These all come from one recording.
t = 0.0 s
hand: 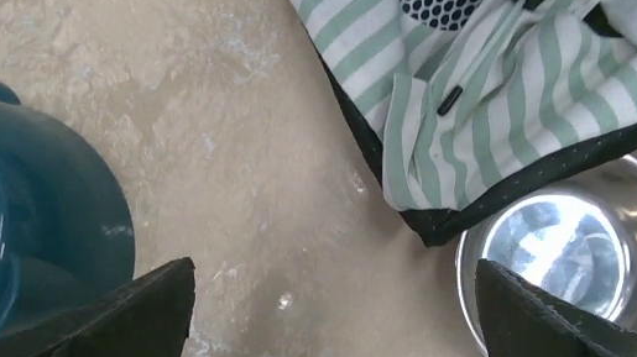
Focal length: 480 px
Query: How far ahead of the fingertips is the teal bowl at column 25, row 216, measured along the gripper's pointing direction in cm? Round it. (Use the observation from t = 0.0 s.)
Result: 3
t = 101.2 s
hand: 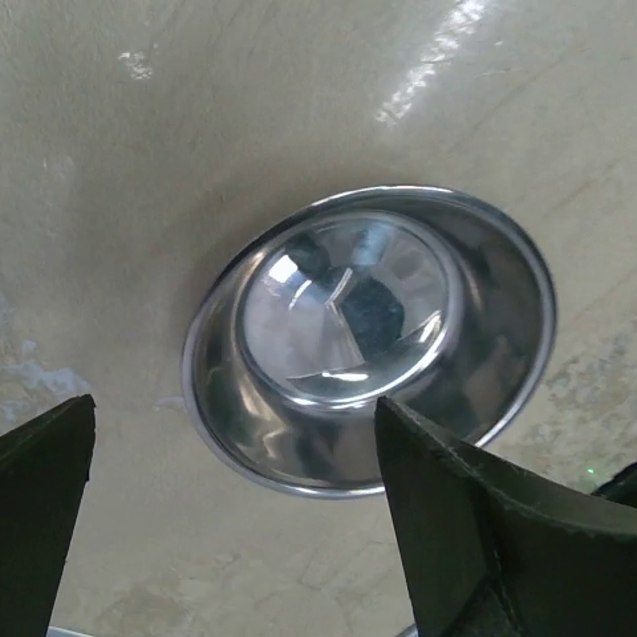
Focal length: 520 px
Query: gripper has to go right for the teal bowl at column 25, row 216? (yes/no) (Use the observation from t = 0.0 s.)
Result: No
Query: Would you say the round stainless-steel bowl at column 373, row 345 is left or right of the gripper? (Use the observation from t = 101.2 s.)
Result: right
